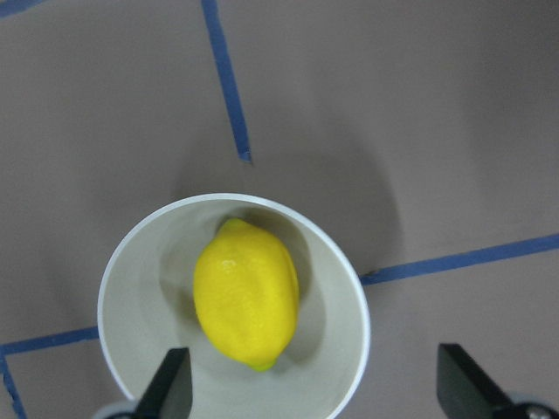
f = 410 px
How wide must the gripper open to fit around the lemon?
68 millimetres
